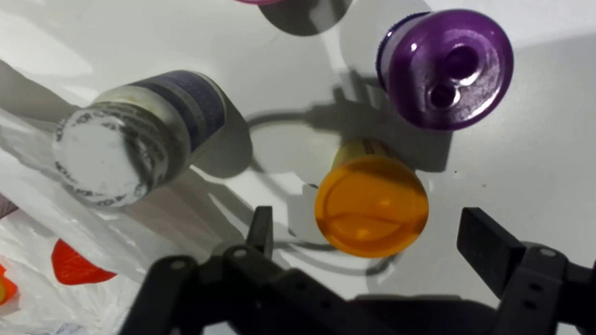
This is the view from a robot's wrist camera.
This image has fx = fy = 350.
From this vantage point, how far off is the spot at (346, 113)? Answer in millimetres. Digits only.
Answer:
200
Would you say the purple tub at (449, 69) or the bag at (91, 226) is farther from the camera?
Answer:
bag
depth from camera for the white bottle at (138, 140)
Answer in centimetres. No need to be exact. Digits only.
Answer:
13
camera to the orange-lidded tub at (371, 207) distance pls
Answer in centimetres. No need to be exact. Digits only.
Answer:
16
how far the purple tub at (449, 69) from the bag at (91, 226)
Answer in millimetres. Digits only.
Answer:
173
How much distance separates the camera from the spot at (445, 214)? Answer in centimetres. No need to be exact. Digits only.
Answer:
22
